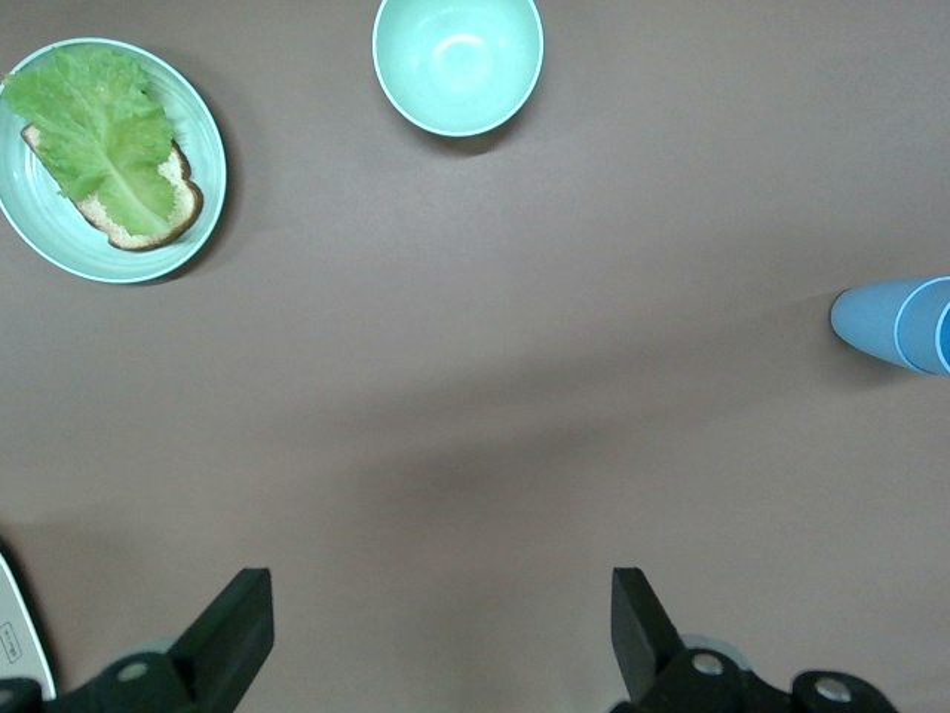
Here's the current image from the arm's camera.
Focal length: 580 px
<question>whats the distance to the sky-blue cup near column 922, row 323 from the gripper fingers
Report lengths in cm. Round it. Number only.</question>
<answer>44</answer>
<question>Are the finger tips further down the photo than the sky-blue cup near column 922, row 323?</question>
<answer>yes</answer>
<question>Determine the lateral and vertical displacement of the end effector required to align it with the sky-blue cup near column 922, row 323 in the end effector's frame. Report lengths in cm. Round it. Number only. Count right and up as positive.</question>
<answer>[34, 7]</answer>
